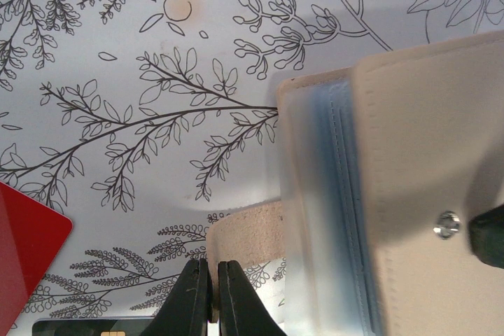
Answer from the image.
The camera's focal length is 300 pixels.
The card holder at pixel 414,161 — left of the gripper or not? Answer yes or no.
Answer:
no
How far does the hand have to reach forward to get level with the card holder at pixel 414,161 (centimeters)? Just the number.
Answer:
0.8
